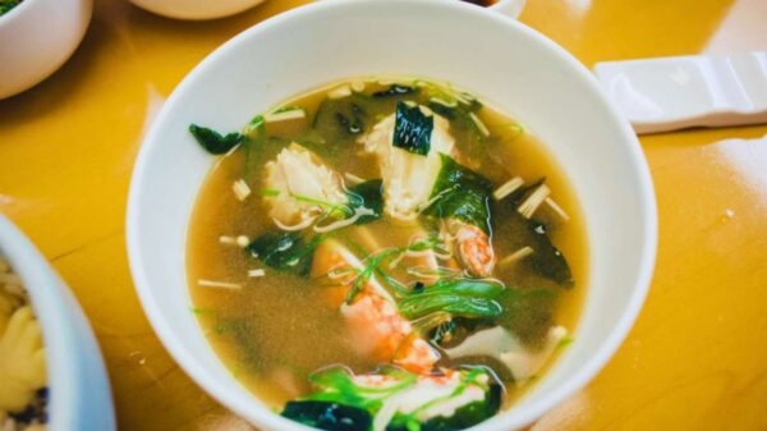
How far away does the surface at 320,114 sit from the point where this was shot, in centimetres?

The camera is 25.7 cm from the surface at 320,114.

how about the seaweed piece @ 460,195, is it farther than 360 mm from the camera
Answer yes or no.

no

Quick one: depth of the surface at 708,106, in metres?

The camera is 0.263 m from the surface at 708,106.

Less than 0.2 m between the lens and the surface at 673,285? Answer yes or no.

no

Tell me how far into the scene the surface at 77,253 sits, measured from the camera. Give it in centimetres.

The camera is 24.4 cm from the surface at 77,253.

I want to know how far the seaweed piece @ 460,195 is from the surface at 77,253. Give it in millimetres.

About 91 mm.

